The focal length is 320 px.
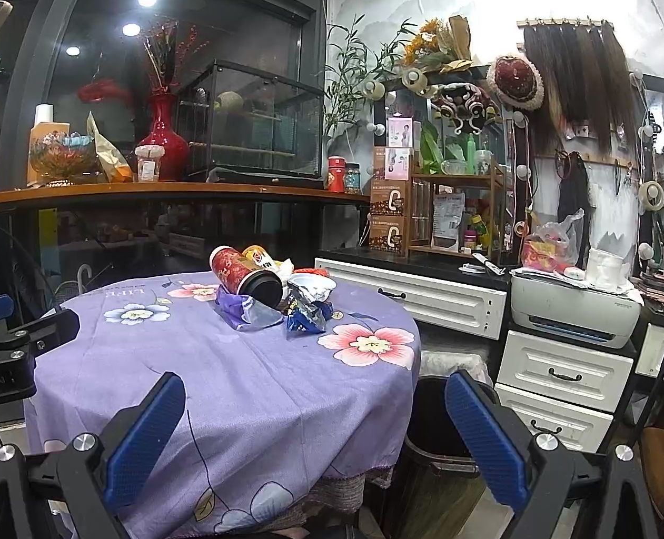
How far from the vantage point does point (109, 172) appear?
781 millimetres

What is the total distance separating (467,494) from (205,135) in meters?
1.346

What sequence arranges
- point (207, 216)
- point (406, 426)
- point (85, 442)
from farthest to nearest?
1. point (207, 216)
2. point (406, 426)
3. point (85, 442)

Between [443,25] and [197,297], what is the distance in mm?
1496

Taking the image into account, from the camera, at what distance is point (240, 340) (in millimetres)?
470

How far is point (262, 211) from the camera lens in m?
1.998

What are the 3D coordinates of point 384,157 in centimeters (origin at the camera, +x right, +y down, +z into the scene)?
(23.9, -50.2, 138.5)

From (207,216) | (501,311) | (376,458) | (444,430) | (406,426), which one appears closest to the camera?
(376,458)

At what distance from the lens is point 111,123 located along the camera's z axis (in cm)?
119.1

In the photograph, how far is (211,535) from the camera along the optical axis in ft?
0.803

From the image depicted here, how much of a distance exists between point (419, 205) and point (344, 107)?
0.729m

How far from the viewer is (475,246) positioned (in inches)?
46.45

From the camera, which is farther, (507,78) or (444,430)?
(507,78)

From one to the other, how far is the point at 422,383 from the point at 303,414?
0.489m

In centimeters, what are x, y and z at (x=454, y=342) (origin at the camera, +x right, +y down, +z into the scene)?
(43.5, 25.6, 107.1)

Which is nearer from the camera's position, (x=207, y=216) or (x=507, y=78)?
(x=507, y=78)

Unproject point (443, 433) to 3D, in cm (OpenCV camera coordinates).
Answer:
(28.7, 40.9, 70.8)

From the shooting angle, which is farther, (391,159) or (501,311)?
(391,159)

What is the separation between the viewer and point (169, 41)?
0.950 metres

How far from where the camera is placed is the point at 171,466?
0.238m

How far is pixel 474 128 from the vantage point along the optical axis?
1.145 metres

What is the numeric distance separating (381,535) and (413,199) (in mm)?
1226

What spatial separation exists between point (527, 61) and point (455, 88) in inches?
12.95
